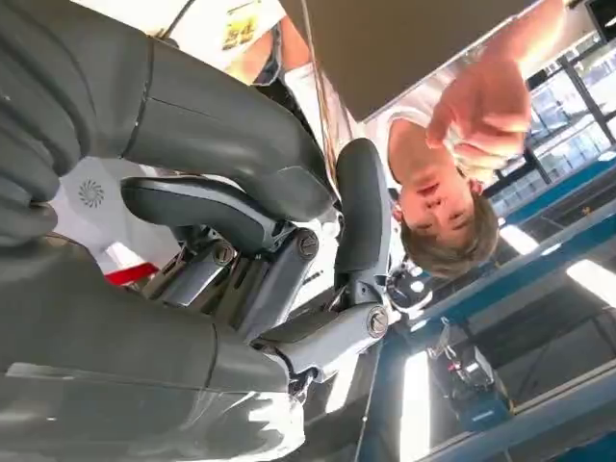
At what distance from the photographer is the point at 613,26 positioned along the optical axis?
8.176 feet

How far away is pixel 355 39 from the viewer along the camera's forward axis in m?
0.314

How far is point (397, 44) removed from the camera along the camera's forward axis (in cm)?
30.2

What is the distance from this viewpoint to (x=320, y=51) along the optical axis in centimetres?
32.4

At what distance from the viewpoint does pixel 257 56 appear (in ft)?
2.333

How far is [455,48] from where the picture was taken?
0.943ft

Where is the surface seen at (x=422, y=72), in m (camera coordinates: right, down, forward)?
(0.083, -0.115, 0.295)

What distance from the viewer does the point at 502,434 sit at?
223.1 centimetres

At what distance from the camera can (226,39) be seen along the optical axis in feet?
1.949

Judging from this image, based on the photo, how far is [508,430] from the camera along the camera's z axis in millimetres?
2221
